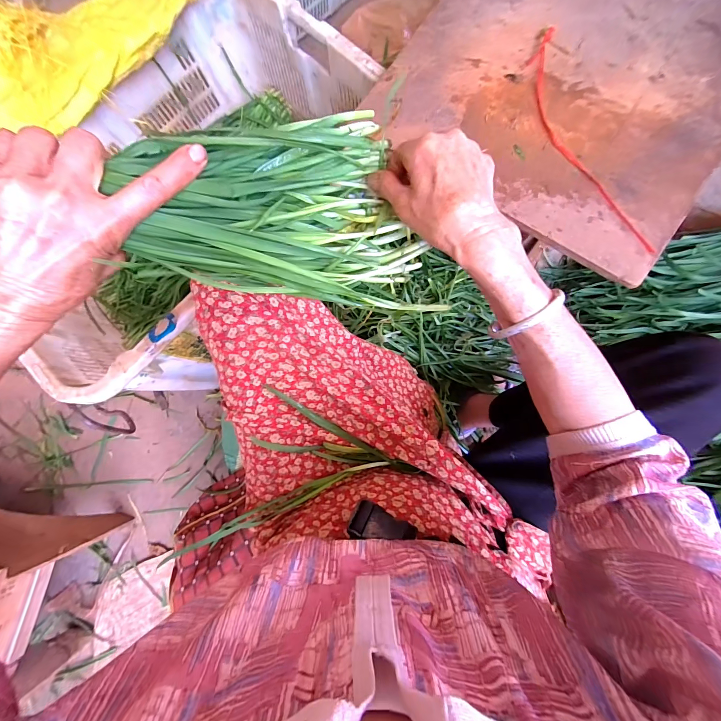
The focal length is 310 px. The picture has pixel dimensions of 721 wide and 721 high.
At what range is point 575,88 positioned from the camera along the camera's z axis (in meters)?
0.435

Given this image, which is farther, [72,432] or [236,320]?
[72,432]

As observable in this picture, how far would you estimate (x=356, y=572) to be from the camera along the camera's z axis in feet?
0.811

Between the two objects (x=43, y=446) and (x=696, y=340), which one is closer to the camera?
(x=696, y=340)

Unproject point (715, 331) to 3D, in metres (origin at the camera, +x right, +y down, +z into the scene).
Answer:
(0.669, -0.054, 0.593)

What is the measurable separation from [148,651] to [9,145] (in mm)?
309

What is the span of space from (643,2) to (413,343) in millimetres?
592

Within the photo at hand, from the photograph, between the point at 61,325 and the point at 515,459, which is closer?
the point at 515,459

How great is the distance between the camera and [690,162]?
1.368 ft

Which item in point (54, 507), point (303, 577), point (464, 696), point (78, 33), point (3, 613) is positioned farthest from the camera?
point (54, 507)

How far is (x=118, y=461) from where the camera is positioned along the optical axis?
80.7 centimetres

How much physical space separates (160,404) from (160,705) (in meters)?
0.763

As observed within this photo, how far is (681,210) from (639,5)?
0.322 meters

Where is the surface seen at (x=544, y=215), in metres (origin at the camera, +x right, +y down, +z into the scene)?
(0.238, -0.188, 0.407)

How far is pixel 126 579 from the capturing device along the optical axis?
30.16 inches

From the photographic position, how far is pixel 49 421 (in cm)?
82.4

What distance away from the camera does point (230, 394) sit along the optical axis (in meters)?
0.390

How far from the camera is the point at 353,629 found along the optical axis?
181 mm

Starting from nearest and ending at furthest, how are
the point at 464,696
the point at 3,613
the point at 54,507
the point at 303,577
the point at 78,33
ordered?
the point at 464,696
the point at 303,577
the point at 78,33
the point at 3,613
the point at 54,507

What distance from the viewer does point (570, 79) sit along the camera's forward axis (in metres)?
0.441

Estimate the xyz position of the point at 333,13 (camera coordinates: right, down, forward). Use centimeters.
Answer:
(-7.8, -101.6, 92.1)

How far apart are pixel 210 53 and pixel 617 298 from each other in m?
0.987

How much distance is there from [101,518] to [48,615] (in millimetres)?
284
